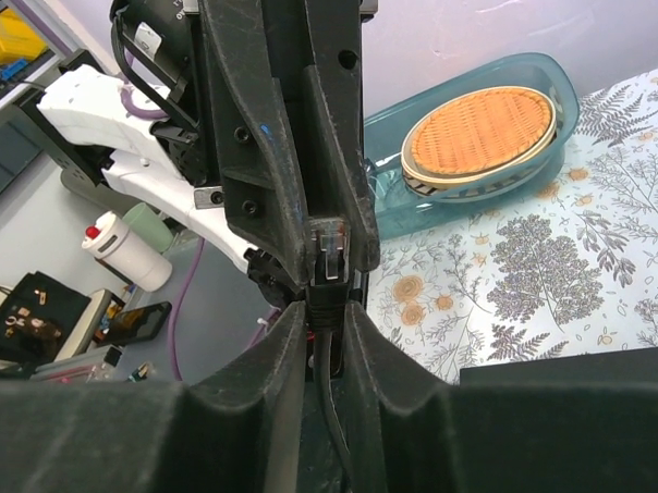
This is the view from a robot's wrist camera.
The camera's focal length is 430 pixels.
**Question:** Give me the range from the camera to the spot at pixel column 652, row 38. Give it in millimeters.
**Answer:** 574

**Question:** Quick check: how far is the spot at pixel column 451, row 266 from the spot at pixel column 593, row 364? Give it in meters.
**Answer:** 0.201

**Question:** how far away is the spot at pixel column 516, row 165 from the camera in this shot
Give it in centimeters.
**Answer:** 49.3

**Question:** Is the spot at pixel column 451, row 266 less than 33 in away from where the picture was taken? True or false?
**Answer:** true

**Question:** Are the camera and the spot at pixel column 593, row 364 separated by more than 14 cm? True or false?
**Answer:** true

